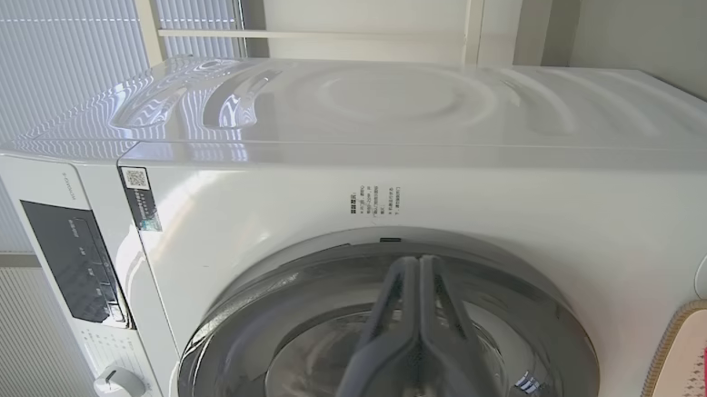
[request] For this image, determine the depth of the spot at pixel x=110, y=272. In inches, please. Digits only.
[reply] 18.2
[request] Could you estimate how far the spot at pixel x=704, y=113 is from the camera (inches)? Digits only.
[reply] 18.0
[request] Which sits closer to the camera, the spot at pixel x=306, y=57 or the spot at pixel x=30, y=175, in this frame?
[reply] spot at pixel x=30, y=175
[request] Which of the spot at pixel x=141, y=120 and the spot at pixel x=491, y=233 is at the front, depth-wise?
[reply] spot at pixel x=491, y=233
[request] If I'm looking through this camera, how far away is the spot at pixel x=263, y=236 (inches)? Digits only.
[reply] 16.2
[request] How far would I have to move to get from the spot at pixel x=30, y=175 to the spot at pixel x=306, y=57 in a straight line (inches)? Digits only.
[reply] 27.9
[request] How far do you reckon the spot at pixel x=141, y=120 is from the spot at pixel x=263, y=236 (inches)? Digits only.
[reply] 7.3
